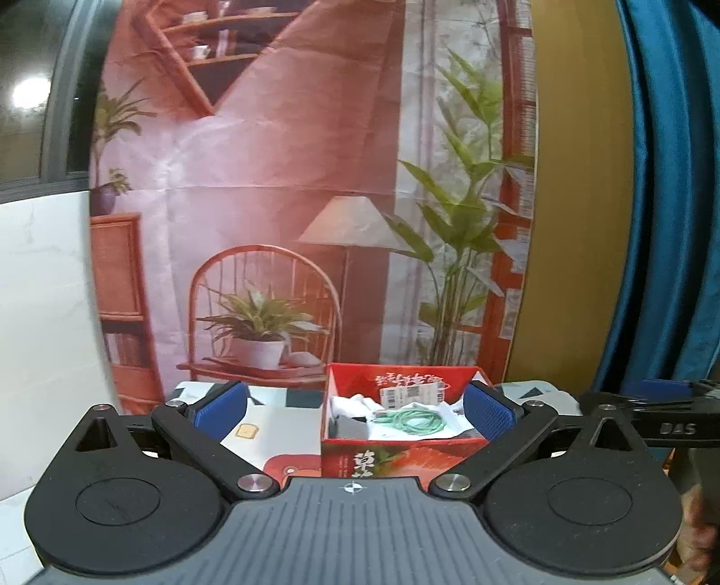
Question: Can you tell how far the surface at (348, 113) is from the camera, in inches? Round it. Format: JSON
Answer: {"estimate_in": 28}

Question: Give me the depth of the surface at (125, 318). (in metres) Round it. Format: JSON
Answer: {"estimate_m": 0.87}

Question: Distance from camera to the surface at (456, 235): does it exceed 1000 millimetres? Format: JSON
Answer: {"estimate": false}

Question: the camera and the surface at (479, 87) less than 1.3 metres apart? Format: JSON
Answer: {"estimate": true}

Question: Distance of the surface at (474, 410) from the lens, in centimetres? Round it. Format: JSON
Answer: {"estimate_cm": 12}

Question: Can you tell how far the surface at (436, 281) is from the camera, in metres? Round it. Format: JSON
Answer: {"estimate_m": 0.84}

